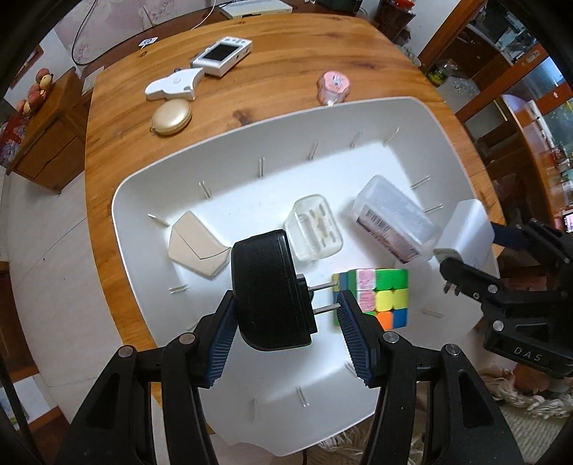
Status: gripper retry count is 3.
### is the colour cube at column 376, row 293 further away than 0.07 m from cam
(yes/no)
yes

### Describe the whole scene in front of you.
A large white container with rounded corners and slots in its base sits on a wooden table, holding several small objects. My black gripper is holding a dark rounded object over it, while another black gripper on the right holds something white. A few more small items lie on the table beyond the container, and a tiled floor shows on the left.

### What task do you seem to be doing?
I seem to be moving small objects into or out of a white container.

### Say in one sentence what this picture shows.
Two black grippers are holding objects over a white container of small items on a wooden table.

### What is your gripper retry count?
My gripper retry count is 3.

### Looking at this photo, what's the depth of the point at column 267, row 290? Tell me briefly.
The point at column 267, row 290 sits about 0.093 m away.

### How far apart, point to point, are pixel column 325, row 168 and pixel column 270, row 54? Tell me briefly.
About 0.221 m.

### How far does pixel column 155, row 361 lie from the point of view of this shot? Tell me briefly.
Approximately 0.062 m.

